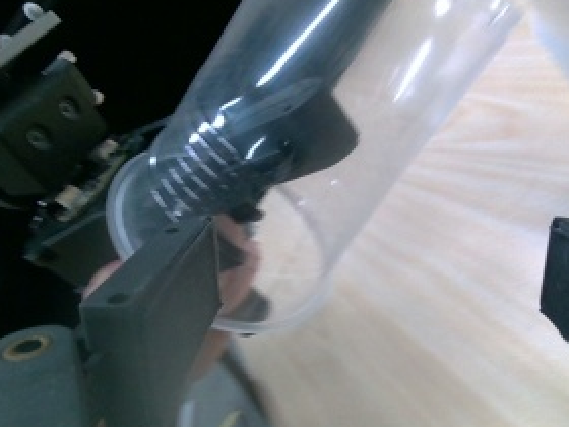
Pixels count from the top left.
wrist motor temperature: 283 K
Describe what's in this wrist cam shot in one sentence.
A clear, tube-like plastic container is tilted over a pale wood-grain surface, with dark gripper parts at the left and right edges and what look like someone's fingers behind it.
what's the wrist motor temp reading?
283 K
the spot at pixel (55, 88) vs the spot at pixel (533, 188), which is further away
spot at pixel (533, 188)
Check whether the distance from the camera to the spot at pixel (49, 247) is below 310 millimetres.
Yes
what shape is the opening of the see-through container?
Round
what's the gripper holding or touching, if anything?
Looks like a clear plastic container
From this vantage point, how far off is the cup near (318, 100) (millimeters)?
126
